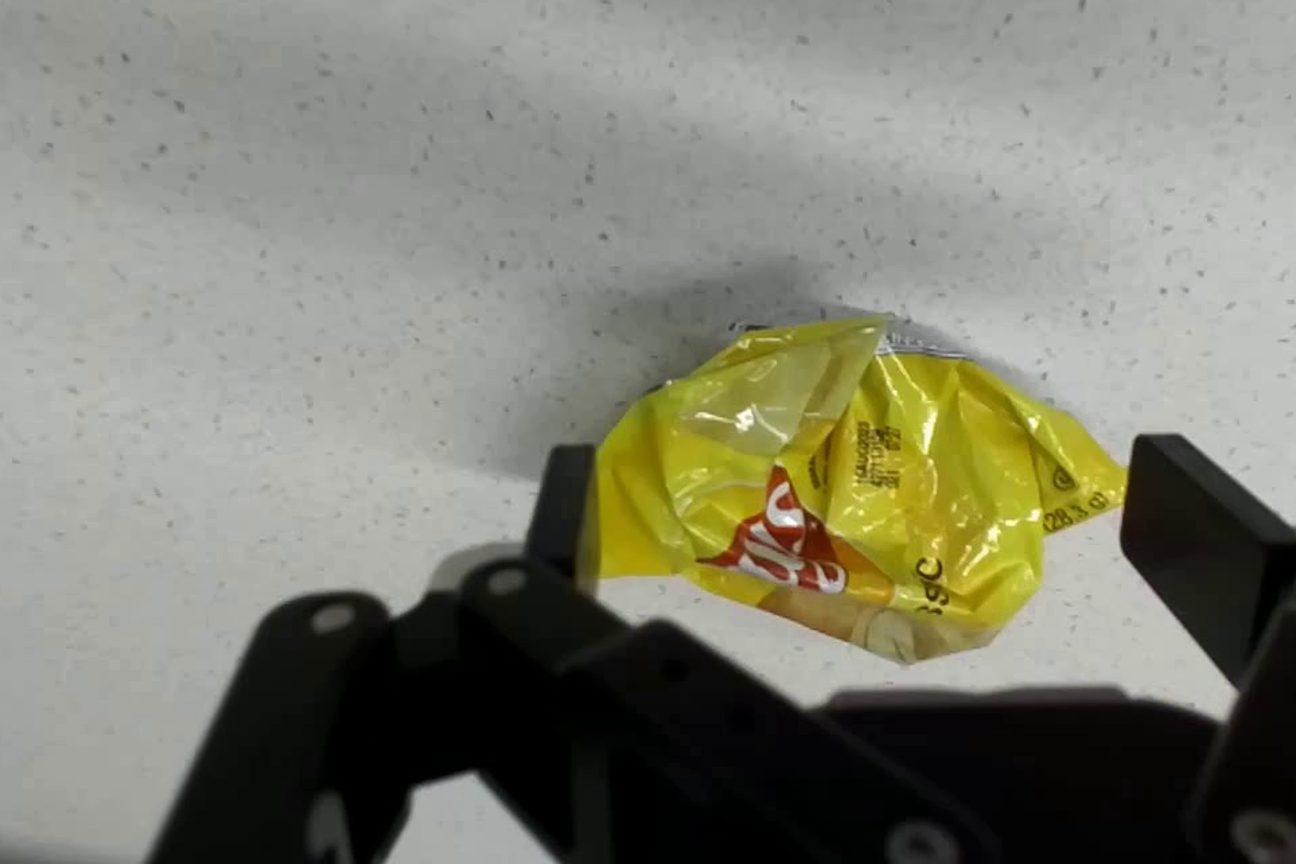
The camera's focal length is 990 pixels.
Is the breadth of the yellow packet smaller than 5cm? Nope.
